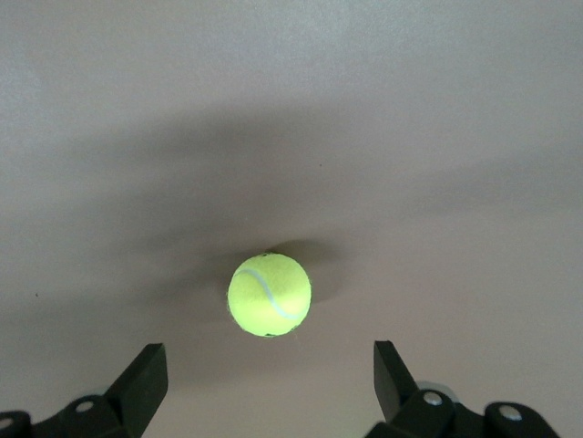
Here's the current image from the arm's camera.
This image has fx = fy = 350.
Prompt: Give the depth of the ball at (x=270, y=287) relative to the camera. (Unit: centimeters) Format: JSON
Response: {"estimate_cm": 26.7}

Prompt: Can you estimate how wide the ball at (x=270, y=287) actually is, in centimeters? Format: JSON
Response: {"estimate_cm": 6.6}

